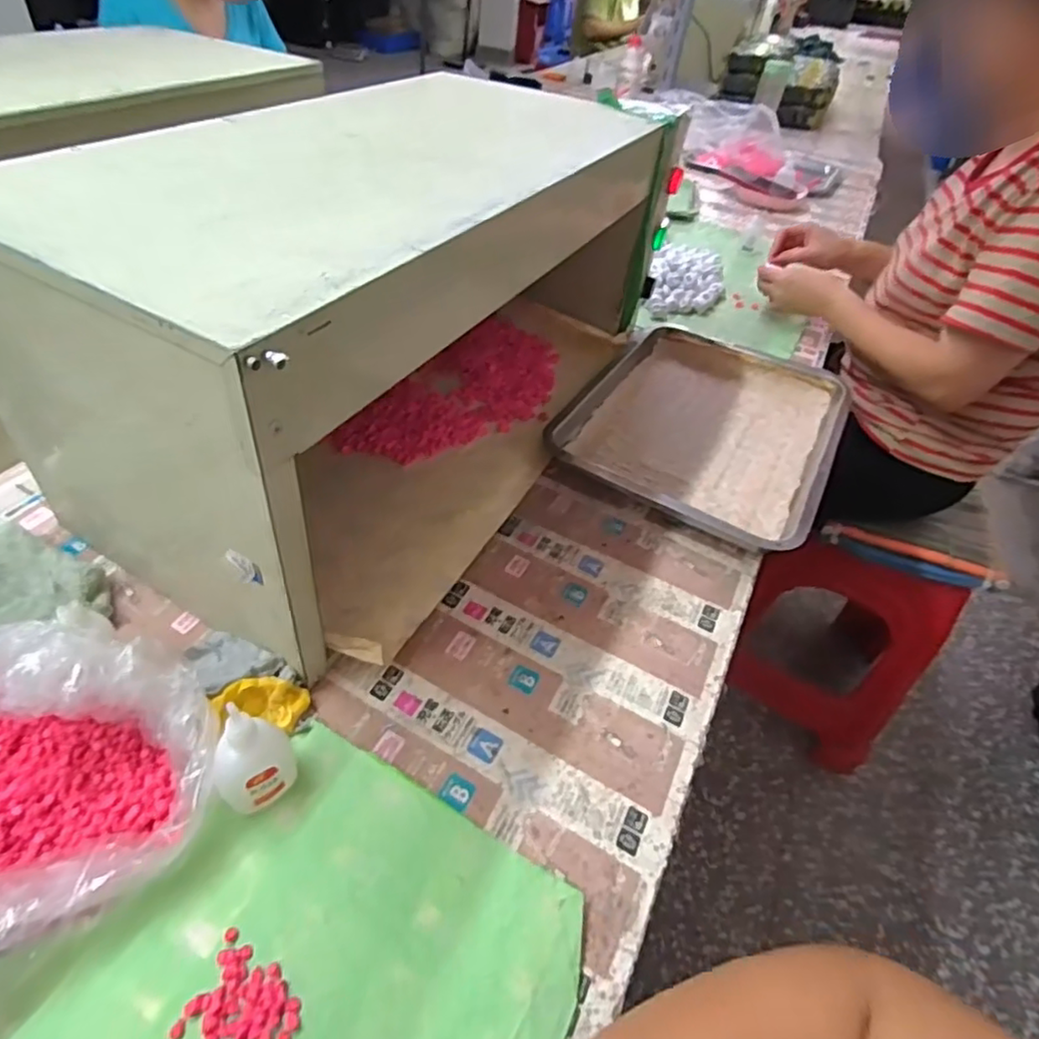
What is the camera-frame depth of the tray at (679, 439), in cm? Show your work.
Edges: (547, 427), (814, 516)
Physical size across the view ≈ 30.8 cm
Size in pixels = √((814 − 547)² + (516 − 427)²) = 281 px
Focal length ≈ 620 px
Distance from the camera = focal length × physical size / size in pixels = 620 × 30.8 / 281 = 68.0 cm
